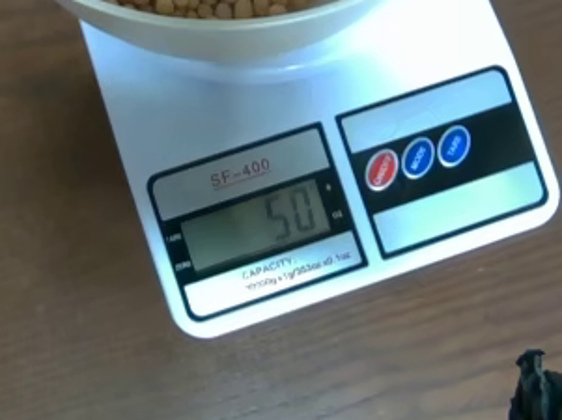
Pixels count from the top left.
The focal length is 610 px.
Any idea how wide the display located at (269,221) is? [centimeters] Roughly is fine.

2 cm

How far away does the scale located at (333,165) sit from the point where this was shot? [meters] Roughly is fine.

0.22 m

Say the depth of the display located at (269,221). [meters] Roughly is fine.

0.22 m

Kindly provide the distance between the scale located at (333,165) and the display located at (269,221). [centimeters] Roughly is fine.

3 cm

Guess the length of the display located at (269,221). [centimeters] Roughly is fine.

5 cm

